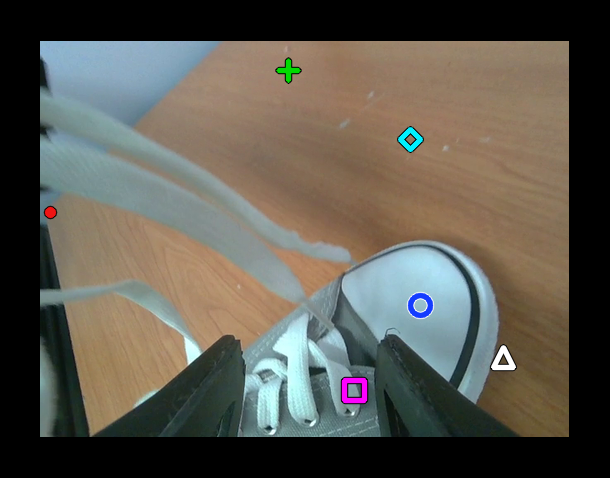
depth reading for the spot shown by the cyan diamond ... 9.7 inches.
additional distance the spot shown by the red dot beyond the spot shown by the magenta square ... 15.9 inches.
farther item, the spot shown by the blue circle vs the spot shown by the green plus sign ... The spot shown by the green plus sign.
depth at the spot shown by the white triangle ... 5.8 inches.
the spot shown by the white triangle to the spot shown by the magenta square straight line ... 3.0 inches.
